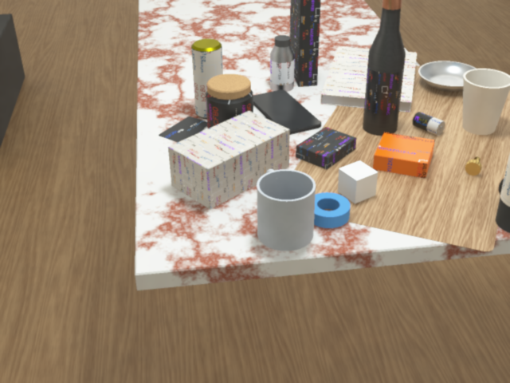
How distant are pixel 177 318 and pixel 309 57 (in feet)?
2.86

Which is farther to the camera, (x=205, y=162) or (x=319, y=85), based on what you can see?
(x=319, y=85)

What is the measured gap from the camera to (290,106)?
125.2 cm

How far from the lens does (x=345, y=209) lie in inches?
37.66

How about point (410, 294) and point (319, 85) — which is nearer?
point (319, 85)

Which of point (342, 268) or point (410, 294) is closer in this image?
point (342, 268)

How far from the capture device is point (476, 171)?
41.54 inches

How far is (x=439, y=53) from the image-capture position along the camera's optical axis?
11.152 ft

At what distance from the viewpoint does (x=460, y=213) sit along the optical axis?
0.98 meters

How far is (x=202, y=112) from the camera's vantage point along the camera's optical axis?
48.12 inches

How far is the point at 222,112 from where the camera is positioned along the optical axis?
1096 mm

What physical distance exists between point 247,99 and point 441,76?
0.47m

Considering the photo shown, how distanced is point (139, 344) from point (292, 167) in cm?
89.4

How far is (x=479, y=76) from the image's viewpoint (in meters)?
1.18

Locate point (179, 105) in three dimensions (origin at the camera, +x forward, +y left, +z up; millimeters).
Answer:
(1279, 140, 160)

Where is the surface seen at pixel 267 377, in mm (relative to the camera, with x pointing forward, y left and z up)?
(1684, -30, -456)

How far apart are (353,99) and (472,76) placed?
8.33 inches
